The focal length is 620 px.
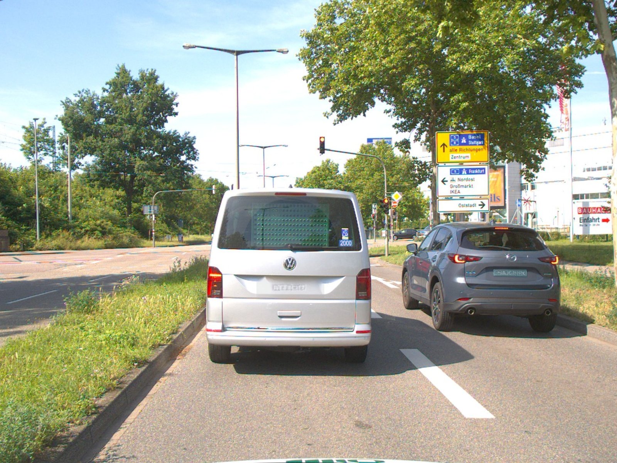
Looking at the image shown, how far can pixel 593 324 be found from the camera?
962cm

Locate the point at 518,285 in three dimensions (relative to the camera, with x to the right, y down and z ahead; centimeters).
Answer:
(298, 73, 888)

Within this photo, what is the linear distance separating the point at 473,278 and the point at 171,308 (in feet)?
15.2

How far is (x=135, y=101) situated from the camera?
254ft

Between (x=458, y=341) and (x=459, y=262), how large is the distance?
1.09 m

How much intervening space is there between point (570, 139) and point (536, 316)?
3272cm

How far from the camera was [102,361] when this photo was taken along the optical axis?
6.03 metres

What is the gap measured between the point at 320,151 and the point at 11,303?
19636 mm

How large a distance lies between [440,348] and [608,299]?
219 inches

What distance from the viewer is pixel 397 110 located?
979 inches

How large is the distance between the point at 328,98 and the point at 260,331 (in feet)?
62.0

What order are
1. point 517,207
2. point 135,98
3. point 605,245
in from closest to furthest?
1. point 605,245
2. point 517,207
3. point 135,98

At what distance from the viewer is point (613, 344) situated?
8772 mm

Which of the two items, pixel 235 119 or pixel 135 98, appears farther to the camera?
pixel 135 98

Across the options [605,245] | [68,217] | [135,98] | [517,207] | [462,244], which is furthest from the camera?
[135,98]

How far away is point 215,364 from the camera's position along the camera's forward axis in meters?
6.35

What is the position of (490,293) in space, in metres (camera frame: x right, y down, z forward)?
(2.58, 0.84, 8.87)

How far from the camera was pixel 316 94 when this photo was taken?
82.4 ft

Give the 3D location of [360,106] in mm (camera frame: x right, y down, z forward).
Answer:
(2082, -4768, 24958)

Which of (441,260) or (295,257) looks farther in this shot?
(441,260)

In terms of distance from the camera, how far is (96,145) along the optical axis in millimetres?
73289

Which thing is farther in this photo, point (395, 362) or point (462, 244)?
point (462, 244)

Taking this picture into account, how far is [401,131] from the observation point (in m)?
27.7
